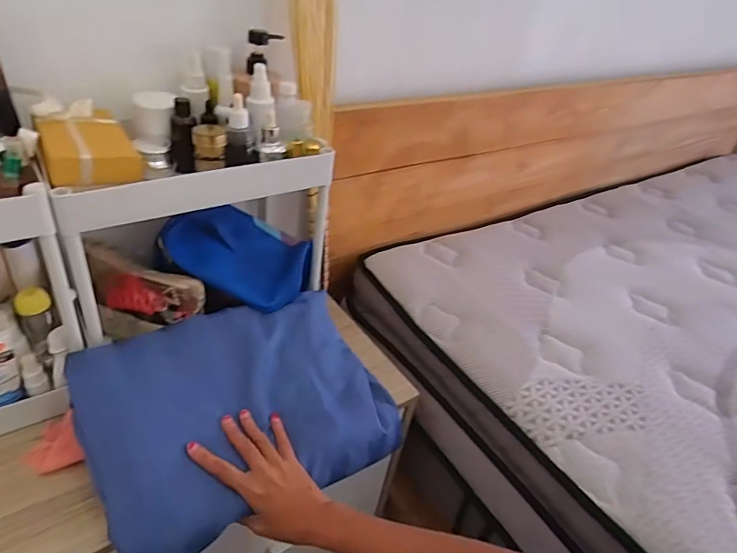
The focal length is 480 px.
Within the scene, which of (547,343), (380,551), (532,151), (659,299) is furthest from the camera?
(532,151)

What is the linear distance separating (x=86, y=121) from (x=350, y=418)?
0.482m

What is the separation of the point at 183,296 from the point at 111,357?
15.7 cm

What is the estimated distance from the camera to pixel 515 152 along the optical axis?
1.099 meters

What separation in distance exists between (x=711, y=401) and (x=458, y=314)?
396 millimetres

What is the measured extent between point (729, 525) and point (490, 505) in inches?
10.99

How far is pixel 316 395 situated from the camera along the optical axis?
2.042 feet

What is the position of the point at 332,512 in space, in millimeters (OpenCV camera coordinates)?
(-39, 241, 496)

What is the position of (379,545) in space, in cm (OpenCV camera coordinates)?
(0.8, 25.3, 46.2)

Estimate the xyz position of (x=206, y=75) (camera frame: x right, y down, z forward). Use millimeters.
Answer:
(-223, -275, 639)

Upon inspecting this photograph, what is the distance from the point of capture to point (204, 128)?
632mm

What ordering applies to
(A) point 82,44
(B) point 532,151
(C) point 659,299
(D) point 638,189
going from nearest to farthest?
1. (A) point 82,44
2. (C) point 659,299
3. (B) point 532,151
4. (D) point 638,189

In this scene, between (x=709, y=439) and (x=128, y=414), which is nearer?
(x=128, y=414)

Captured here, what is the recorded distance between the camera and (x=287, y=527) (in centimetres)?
49.6

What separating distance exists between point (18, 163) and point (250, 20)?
35.7cm

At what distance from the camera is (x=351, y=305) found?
3.109 ft

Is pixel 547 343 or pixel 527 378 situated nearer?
pixel 527 378

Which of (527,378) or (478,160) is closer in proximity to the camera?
(527,378)

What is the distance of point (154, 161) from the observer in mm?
594

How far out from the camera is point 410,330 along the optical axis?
833 mm

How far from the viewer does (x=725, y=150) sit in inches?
70.00

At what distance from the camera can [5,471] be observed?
1.731 ft

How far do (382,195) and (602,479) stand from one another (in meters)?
0.569
